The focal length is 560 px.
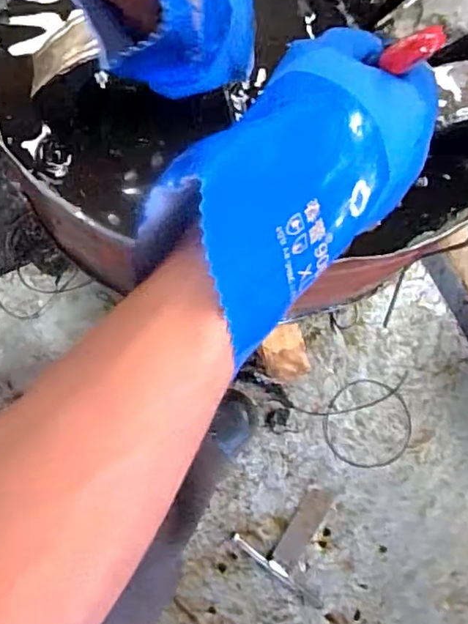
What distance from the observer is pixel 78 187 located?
52.2 cm

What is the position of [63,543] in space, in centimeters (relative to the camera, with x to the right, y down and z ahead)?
(-6.2, 8.2, 19.2)

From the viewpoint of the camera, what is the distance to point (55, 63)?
18.34 inches

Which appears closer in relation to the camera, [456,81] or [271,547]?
[456,81]

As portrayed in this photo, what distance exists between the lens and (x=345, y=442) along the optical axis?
83.2 centimetres

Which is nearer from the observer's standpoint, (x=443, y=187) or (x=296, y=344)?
(x=443, y=187)

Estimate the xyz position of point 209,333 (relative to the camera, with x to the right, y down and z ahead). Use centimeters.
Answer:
(-1.1, 0.8, 22.2)

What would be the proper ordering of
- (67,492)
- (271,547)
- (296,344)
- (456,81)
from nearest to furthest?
1. (67,492)
2. (456,81)
3. (296,344)
4. (271,547)

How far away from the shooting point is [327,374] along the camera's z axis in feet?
2.776

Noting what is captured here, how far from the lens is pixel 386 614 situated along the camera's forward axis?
0.810 meters

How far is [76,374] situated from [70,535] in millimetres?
64

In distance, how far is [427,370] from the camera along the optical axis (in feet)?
2.833

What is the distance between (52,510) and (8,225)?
0.720m

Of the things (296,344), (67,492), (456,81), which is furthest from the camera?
(296,344)

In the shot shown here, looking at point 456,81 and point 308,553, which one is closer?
point 456,81

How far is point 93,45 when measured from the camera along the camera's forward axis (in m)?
0.454

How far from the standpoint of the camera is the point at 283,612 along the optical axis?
0.794 meters

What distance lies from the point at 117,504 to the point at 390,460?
0.698 metres

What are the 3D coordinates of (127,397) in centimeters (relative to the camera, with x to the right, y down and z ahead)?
(-4.3, 3.3, 21.3)

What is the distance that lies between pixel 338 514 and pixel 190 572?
0.744 feet

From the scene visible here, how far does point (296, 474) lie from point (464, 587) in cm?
26.5

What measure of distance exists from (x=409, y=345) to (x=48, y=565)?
74.9cm

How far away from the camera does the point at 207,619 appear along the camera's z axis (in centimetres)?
78.9
